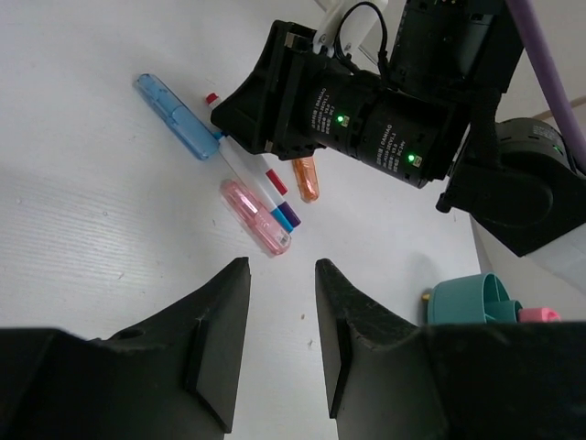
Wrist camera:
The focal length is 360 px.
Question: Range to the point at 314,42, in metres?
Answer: 0.252 metres, roughly.

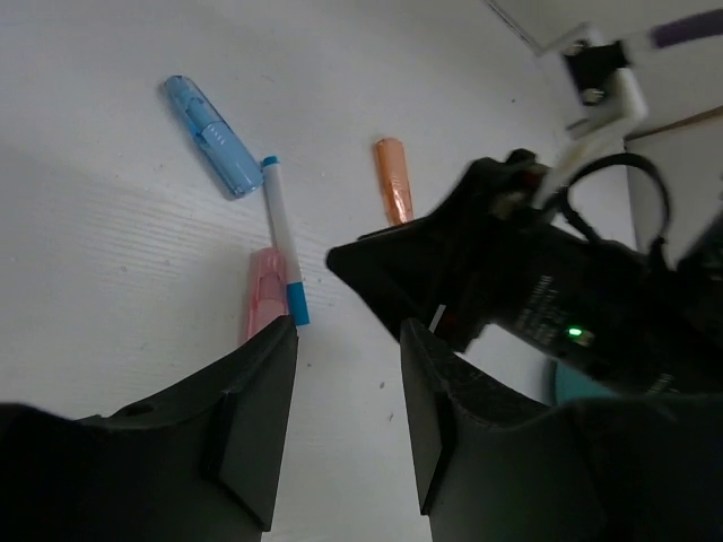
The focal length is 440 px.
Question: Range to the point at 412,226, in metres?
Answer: 0.217 metres, roughly.

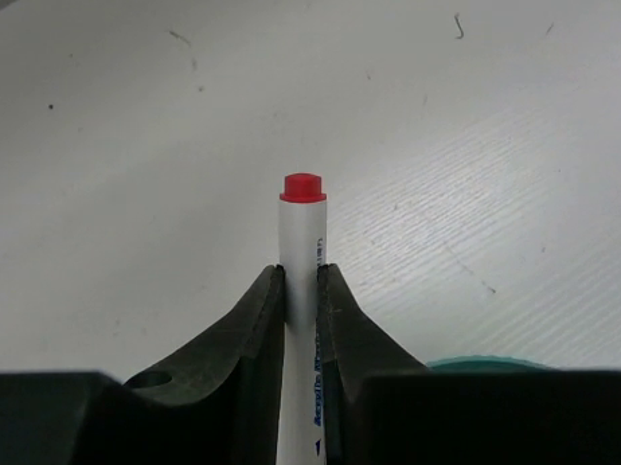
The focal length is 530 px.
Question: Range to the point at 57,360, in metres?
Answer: 0.335 metres, roughly.

